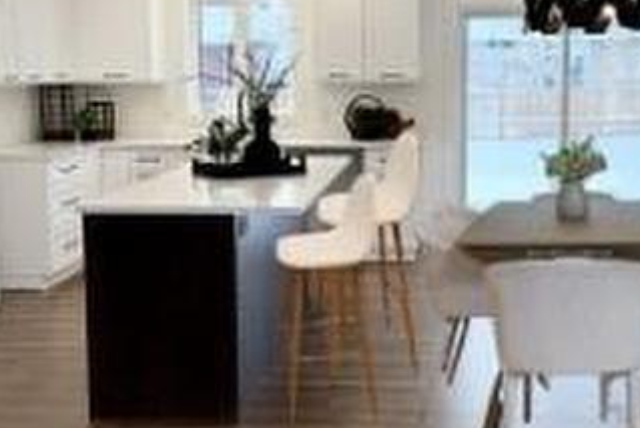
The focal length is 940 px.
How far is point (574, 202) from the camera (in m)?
4.449
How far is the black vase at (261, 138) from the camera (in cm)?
495.7
